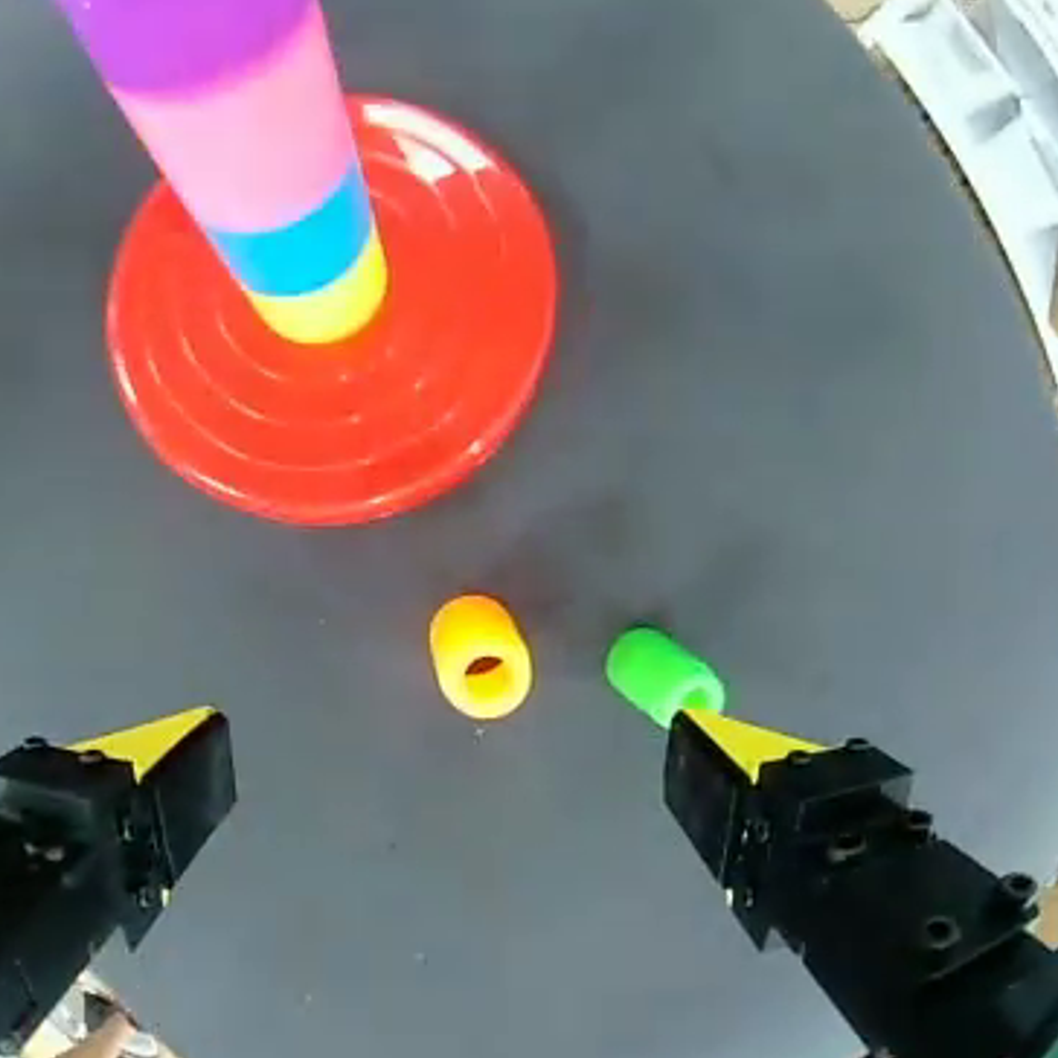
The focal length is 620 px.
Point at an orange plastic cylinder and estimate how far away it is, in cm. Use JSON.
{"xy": [481, 652], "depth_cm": 17.4}
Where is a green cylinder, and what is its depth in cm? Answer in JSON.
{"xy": [655, 669], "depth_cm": 20.1}
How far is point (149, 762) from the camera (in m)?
0.076
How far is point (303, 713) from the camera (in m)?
0.225
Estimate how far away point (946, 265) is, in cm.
24.5
